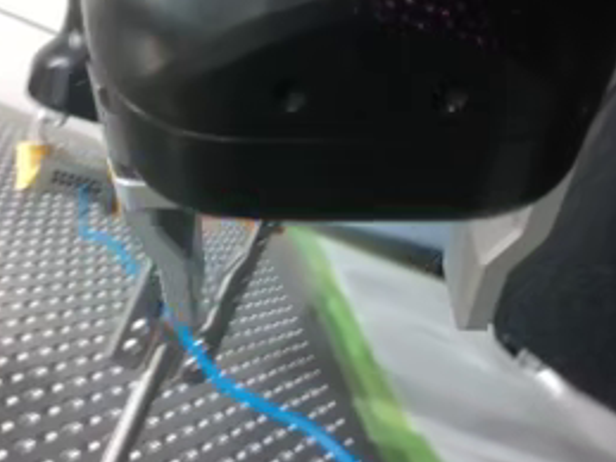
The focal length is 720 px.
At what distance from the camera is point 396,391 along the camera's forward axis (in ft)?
1.802

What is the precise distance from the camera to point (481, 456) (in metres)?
0.512

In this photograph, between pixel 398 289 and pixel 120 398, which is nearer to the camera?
pixel 120 398

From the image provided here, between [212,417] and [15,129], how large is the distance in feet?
1.484

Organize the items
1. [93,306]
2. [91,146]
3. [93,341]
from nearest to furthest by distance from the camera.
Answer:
[93,341] → [93,306] → [91,146]

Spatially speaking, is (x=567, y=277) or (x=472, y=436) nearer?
(x=472, y=436)

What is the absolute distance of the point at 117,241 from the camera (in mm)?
572

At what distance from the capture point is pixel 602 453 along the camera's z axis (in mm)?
672

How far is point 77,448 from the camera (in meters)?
0.325

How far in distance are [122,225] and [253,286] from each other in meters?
0.123

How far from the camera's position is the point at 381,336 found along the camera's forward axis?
25.76 inches

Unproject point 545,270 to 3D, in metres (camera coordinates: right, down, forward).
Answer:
(0.289, 0.048, 0.894)

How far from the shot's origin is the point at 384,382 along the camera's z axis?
55.2 cm

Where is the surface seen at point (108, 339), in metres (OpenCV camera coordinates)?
(-0.120, 0.065, 0.427)

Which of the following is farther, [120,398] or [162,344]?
[120,398]

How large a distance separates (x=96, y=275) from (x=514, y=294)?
23.26 inches

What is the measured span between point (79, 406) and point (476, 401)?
388mm

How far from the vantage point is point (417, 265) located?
98.6 cm

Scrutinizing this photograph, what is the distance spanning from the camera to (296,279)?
682mm

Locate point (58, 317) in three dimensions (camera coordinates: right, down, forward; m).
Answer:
(-0.149, 0.052, 0.424)

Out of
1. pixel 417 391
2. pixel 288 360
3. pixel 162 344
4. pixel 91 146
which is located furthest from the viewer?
pixel 91 146

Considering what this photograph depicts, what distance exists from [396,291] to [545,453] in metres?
0.269

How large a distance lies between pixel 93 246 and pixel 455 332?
431 mm
